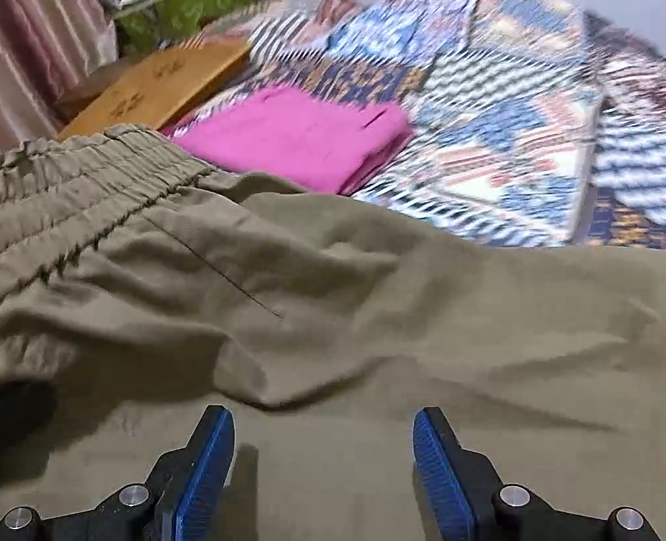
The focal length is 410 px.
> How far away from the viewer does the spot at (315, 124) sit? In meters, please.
Roughly 0.427 m from the viewpoint.
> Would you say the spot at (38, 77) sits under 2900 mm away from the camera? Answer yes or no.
Yes.
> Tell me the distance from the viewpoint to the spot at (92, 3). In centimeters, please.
It's roughly 125.8 cm from the lens.
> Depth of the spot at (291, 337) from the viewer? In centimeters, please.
Somewhere near 13.9 cm.
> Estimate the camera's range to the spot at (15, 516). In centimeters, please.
Its depth is about 5.2 cm.
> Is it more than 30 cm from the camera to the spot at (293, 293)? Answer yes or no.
No.
